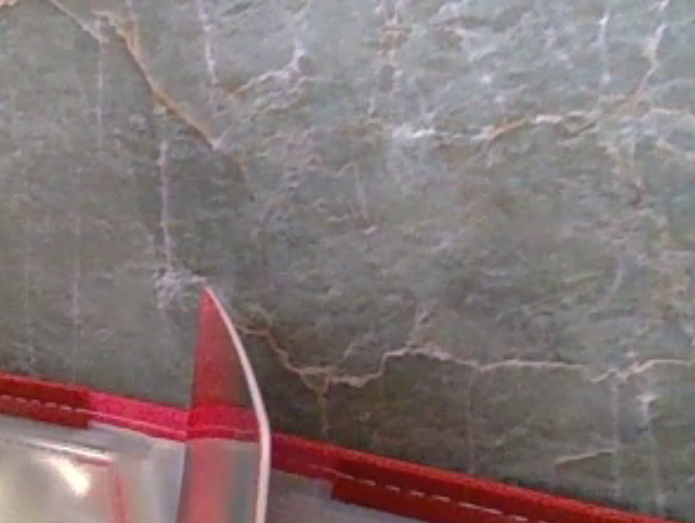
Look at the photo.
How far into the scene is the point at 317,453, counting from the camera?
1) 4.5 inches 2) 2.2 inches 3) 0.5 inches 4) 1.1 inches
1
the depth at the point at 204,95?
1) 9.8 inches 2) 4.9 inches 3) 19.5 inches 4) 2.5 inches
2
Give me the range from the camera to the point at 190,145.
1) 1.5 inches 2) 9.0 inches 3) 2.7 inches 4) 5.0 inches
4
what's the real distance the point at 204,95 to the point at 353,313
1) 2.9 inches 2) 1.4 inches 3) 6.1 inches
2
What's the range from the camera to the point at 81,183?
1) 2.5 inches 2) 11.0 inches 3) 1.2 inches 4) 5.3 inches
4
